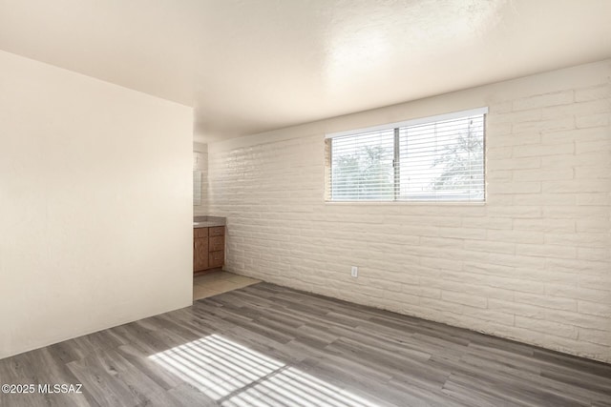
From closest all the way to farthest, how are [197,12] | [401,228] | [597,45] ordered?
[197,12], [597,45], [401,228]

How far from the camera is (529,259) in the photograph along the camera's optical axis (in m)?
2.69

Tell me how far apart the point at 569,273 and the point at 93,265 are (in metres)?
4.21

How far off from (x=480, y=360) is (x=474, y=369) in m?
0.17

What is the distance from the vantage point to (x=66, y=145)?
2.68 m

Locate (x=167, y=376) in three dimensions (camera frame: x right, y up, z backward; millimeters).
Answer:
(-990, -1247, -2174)

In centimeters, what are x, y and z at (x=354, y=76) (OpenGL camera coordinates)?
(45, 115, -274)

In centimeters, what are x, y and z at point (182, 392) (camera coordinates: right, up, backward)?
(-81, -126, -201)

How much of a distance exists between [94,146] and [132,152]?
349mm

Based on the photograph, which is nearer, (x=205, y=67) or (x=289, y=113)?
(x=205, y=67)

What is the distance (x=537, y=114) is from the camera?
2.65 metres

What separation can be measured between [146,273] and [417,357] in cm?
280

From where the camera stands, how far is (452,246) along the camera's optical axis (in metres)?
3.10

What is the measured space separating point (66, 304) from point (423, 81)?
3819 millimetres

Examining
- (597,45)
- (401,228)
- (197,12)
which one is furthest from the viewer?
(401,228)

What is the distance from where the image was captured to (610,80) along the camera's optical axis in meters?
2.38

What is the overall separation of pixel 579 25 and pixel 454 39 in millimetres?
741

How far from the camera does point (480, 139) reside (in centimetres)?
299

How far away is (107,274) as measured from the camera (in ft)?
9.67

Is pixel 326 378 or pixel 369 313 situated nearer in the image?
pixel 326 378

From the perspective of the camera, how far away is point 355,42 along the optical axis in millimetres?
2162

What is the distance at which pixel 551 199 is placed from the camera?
8.52 feet
